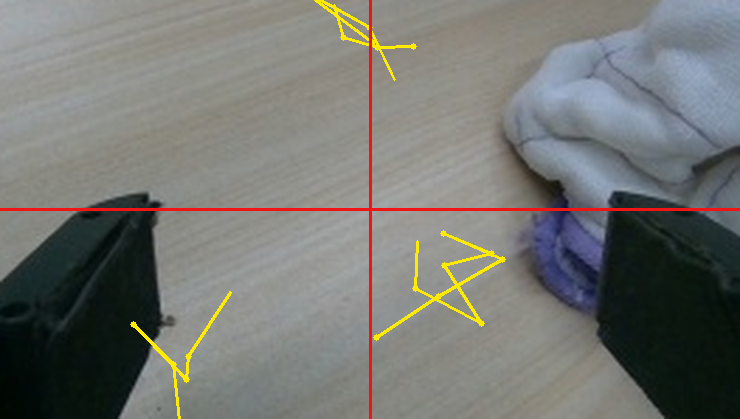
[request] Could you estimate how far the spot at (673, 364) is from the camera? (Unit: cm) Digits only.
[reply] 7
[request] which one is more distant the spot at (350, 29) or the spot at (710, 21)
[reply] spot at (350, 29)
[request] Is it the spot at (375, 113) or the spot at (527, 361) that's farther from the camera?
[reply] spot at (375, 113)
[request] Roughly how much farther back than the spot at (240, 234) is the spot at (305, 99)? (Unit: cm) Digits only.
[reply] 3
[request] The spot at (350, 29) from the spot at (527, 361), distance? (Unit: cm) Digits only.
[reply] 11
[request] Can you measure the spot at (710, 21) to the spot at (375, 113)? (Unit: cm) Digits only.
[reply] 9
